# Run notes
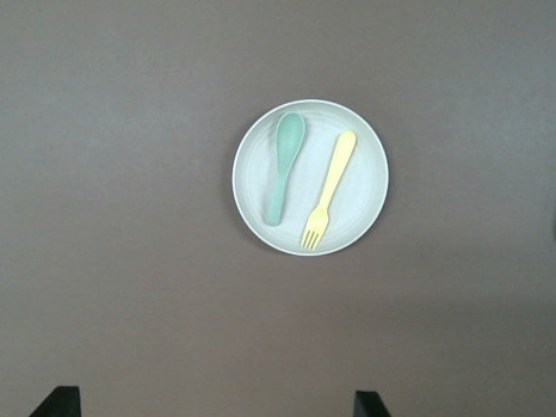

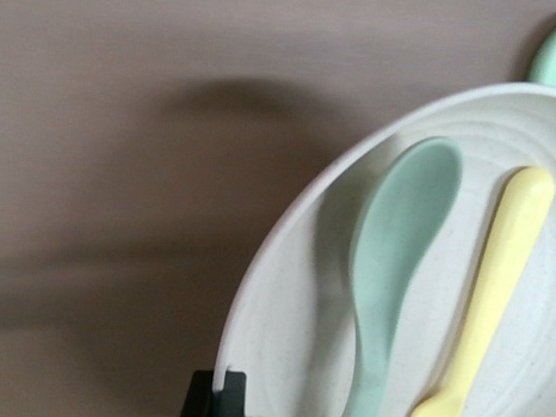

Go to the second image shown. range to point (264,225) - 0.240 m.
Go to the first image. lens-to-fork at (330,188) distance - 0.618 m.
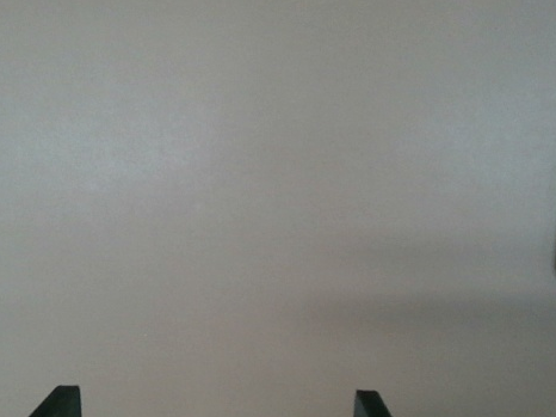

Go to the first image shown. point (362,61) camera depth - 0.618 m.
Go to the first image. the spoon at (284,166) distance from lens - 0.609 m.
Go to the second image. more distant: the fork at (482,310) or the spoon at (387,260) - The fork.
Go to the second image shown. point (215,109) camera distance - 0.213 m.
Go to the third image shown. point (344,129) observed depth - 0.622 m.
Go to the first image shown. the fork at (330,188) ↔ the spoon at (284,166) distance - 0.066 m.
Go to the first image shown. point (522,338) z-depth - 0.636 m.
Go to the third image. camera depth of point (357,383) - 0.628 m.
